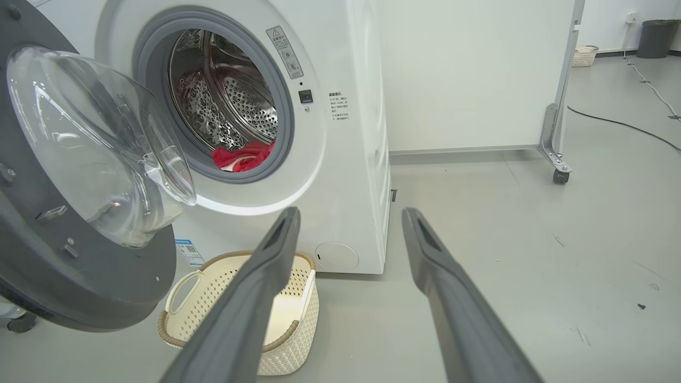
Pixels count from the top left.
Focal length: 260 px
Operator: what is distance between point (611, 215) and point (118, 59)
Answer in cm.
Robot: 125.3
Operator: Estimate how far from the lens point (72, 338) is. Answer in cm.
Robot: 67.7
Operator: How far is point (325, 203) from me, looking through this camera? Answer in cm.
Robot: 56.0
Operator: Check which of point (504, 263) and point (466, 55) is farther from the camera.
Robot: point (466, 55)
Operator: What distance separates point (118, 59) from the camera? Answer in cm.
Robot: 47.7
